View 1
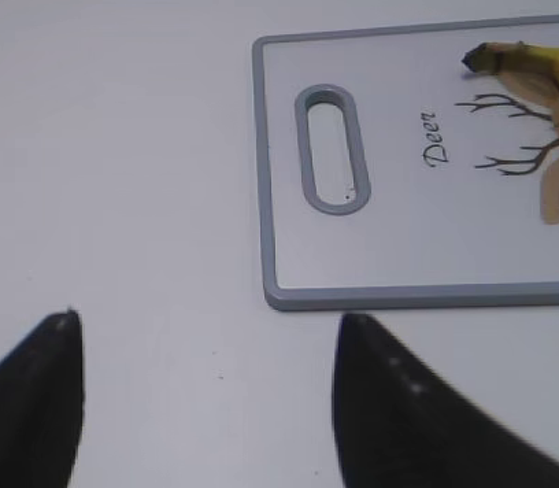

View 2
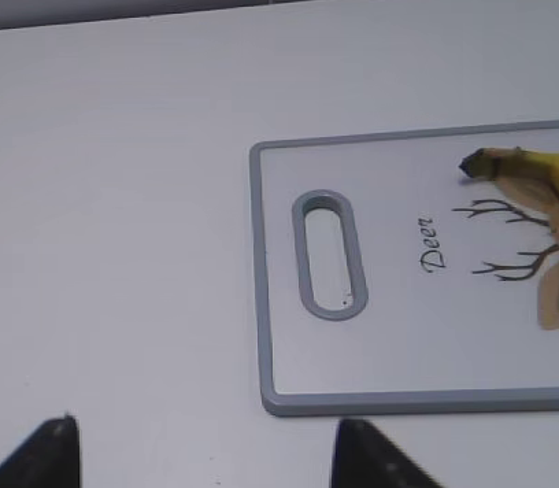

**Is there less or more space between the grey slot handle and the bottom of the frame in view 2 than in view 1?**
less

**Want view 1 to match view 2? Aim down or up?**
up

